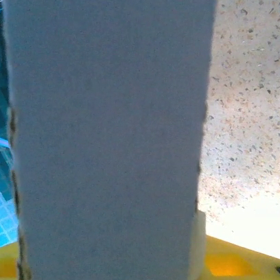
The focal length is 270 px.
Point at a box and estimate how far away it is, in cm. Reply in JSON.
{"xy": [109, 130], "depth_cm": 4.6}
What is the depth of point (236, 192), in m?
0.225
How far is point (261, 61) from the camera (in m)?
0.148
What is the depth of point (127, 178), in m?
0.048
